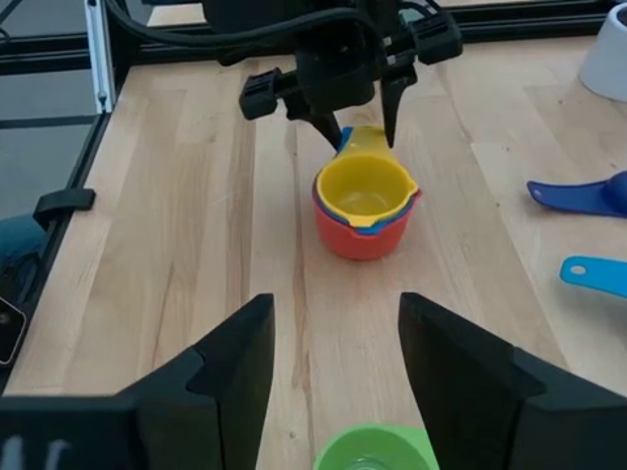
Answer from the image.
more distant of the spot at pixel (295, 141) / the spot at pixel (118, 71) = spot at pixel (118, 71)
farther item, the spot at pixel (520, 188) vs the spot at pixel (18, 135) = spot at pixel (18, 135)
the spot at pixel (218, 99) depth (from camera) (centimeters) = 52.9
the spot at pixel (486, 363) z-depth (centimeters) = 6.9
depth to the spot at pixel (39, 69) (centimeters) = 59.0
